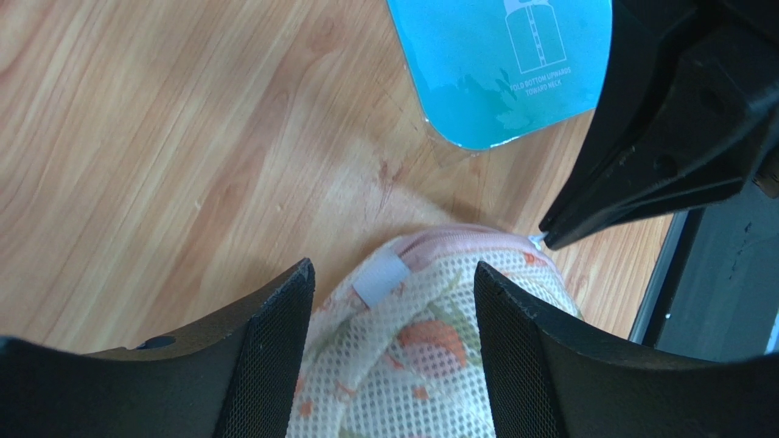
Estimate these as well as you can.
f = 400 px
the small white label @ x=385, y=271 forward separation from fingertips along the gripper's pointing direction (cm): 1.0
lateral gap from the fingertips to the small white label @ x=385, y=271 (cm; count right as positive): -0.3
